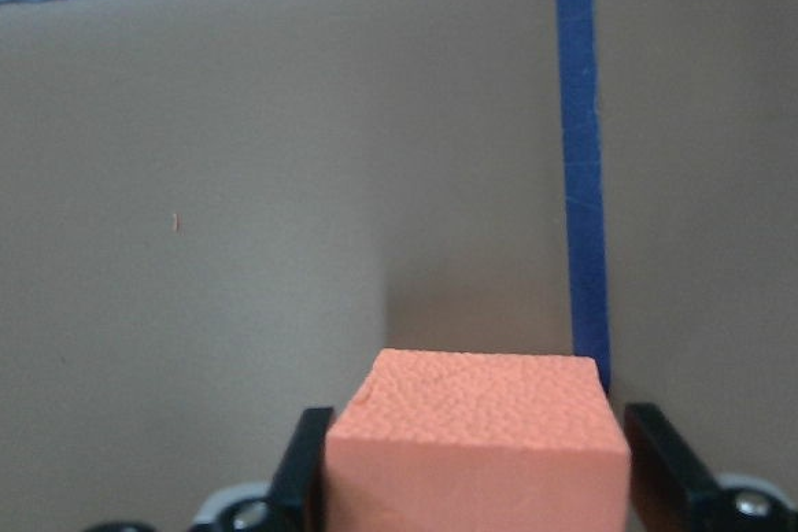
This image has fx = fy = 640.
**Question:** Give the horizontal offset in the image from the fingertips to the orange block. (Unit: mm)
**Answer:** left: 8mm

